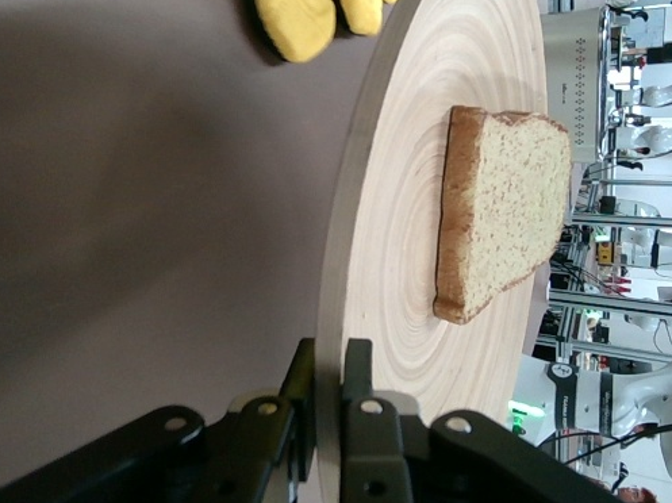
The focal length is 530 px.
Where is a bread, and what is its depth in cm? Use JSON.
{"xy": [506, 177], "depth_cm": 27.9}
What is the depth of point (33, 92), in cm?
21.5
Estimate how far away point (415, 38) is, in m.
0.201
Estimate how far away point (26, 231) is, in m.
0.215
